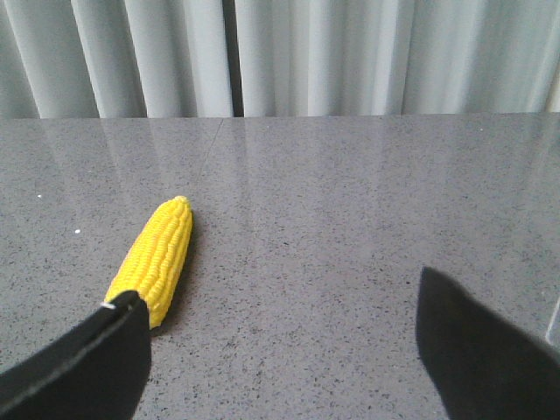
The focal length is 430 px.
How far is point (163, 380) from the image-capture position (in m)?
0.315

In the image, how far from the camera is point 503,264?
0.410 meters

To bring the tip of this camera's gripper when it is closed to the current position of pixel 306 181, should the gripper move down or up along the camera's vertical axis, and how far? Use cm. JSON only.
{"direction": "up", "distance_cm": 5.6}

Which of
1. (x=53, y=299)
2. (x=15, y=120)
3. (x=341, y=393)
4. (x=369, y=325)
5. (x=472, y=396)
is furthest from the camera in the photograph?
(x=15, y=120)

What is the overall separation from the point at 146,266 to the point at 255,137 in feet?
1.217

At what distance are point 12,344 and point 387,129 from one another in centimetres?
56.8

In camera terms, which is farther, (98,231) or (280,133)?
(280,133)

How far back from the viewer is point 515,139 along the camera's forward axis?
64.3cm

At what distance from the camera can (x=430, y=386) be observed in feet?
1.002

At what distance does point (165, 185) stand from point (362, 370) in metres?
0.347

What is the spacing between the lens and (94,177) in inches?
22.92

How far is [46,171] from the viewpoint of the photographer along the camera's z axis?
0.601 m

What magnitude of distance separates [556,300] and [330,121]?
44.5 centimetres

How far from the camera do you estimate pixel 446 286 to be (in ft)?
0.351

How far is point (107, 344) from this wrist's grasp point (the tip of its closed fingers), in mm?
46

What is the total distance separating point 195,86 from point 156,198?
0.983 ft

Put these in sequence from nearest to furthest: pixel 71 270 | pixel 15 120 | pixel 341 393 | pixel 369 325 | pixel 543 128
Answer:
pixel 341 393
pixel 369 325
pixel 71 270
pixel 543 128
pixel 15 120

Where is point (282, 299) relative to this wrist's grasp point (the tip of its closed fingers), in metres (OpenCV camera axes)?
(0.001, 0.056, 0.263)

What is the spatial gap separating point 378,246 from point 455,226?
93mm

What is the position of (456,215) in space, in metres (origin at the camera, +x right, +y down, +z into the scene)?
(0.199, 0.018, 0.482)

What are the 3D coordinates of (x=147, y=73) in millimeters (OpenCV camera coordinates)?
(-219, -214, 731)

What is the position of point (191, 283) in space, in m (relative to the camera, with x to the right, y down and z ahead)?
(-0.080, 0.078, 0.401)

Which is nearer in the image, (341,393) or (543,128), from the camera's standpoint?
(341,393)

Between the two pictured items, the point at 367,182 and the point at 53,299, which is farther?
the point at 367,182

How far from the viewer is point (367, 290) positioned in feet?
1.267

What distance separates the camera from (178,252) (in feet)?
1.271

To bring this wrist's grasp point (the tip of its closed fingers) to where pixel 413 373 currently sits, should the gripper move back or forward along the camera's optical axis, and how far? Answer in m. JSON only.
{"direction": "forward", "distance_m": 0.197}
